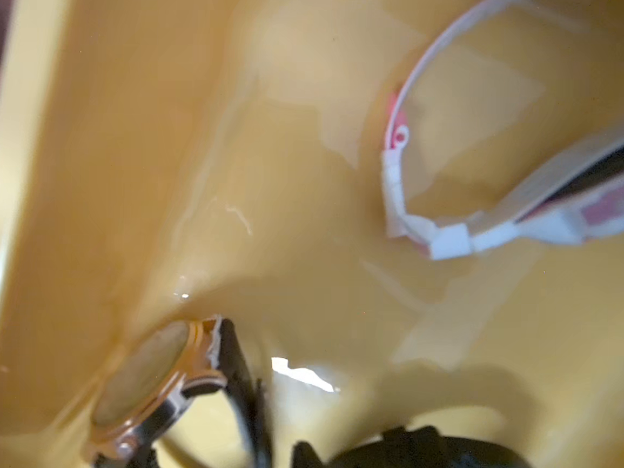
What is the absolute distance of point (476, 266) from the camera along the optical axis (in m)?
0.113

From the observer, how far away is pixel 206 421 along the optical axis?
11.6cm

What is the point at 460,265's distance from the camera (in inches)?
4.43

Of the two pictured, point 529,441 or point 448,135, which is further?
point 529,441

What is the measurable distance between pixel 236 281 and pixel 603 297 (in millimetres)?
102

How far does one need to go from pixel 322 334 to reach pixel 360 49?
72mm

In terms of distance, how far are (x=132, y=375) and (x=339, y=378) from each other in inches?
2.49

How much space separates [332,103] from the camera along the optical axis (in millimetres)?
97

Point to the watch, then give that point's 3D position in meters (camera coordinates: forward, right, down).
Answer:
(144, 379), at (0.087, -0.044, 0.036)

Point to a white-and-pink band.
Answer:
[557,177]

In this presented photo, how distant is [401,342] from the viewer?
116mm

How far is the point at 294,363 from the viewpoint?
11.4 cm

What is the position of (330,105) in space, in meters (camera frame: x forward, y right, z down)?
(0.097, 0.003, -0.030)

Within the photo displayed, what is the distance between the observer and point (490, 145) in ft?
0.345

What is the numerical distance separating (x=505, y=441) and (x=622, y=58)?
10.3 centimetres

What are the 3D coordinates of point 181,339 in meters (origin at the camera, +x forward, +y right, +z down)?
(0.091, -0.035, 0.026)

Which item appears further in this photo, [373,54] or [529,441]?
[529,441]

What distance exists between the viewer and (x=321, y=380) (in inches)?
4.58
